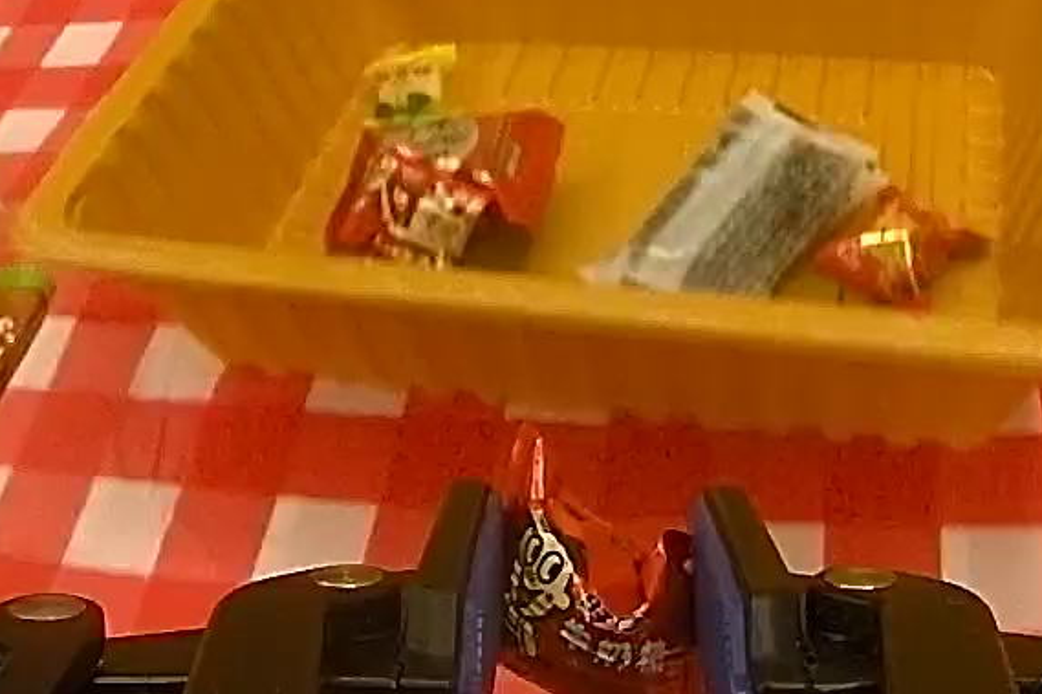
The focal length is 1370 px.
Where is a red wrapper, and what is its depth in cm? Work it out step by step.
Location: (440, 184)
Edge pixels: (338, 198), (552, 183)
Size in pixels = sqrt((552 - 338)**2 + (198 - 183)**2) = 215 px
Actual size ~ 6.2 cm
Depth = focal length * actual size / size in pixels = 1370 * 6.2 / 215 = 39.5 cm
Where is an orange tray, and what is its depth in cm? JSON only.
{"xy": [929, 10], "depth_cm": 43.5}
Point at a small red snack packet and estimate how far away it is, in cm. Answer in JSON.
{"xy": [594, 597], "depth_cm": 12.9}
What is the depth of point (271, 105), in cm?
42.4
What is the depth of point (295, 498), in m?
0.339
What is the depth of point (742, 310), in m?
0.283
